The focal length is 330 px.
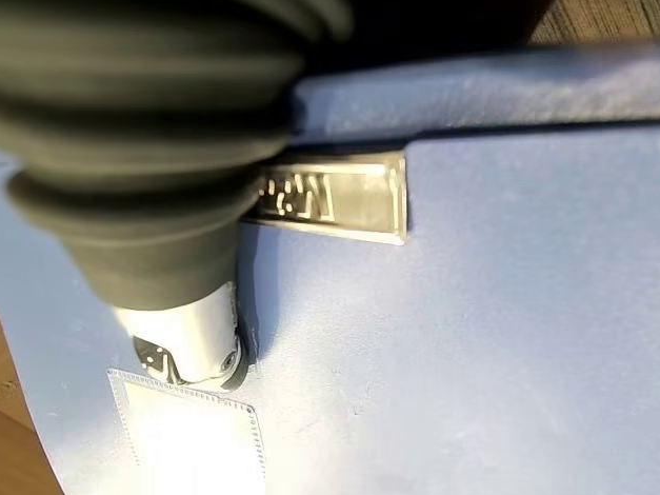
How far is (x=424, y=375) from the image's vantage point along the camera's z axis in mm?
89

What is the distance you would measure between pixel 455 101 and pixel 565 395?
0.068 m

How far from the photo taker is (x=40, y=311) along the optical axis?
0.609 ft

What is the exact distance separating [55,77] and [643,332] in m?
0.116

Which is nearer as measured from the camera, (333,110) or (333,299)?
(333,110)

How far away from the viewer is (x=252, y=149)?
0.073 m

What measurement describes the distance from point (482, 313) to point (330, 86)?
60 mm

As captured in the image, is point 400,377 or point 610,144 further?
point 400,377

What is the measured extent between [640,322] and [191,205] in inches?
3.71

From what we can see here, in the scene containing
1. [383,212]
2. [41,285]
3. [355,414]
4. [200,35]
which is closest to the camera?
[200,35]

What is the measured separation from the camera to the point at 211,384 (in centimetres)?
11.6

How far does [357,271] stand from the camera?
0.088 m

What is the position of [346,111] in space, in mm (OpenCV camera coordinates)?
(3, -29, 73)

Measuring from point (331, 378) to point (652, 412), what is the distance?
0.076 meters

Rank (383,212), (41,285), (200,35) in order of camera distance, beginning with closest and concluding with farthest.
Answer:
(200,35)
(383,212)
(41,285)

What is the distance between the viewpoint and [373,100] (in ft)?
0.230

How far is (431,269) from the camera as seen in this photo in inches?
3.09

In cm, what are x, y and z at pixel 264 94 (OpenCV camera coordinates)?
(-1.3, -3.1, 6.9)

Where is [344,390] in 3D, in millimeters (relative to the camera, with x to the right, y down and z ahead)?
(5, 46, 105)

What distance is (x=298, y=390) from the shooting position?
0.372 ft

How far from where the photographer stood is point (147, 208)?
0.069 m
